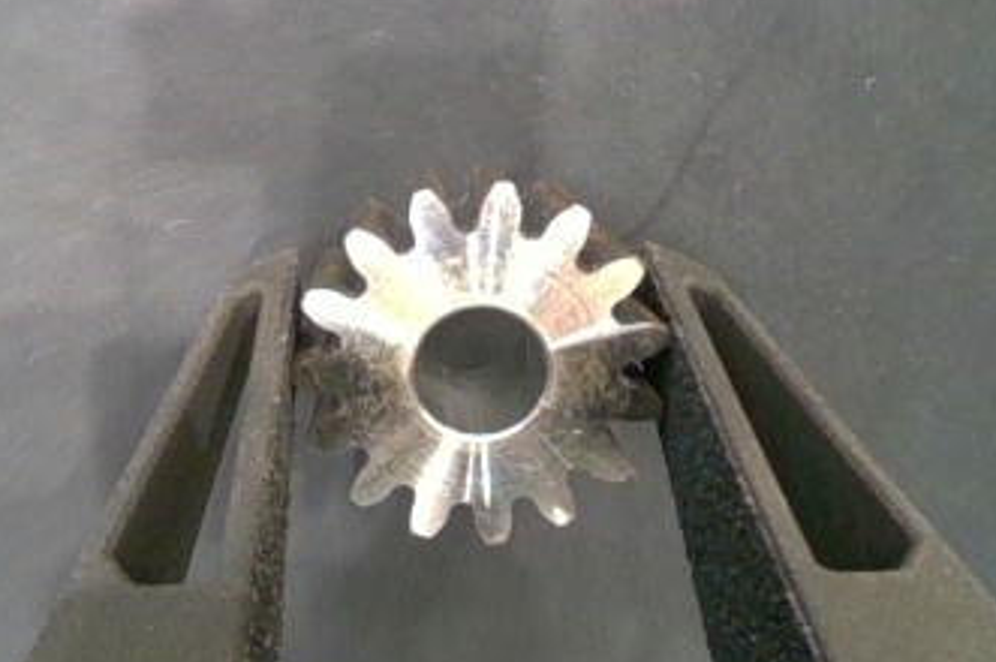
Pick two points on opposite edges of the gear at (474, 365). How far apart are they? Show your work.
Real span ~ 3.9 cm
Opposite edges: (312, 384), (659, 344)
Span in the image = sqrt((659 - 312)**2 + (384 - 344)**2) = 349 px
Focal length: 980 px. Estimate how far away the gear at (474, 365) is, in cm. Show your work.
Distance = focal length * real span / span in the image = 980 * 3.9 / 349 = 11.0 cm
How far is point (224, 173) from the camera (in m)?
0.151
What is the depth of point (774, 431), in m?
0.093
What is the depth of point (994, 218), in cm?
15.1
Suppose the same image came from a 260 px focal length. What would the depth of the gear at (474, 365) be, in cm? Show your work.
Distance = focal length * real span / span in the image = 260 * 3.9 / 349 = 2.9 cm
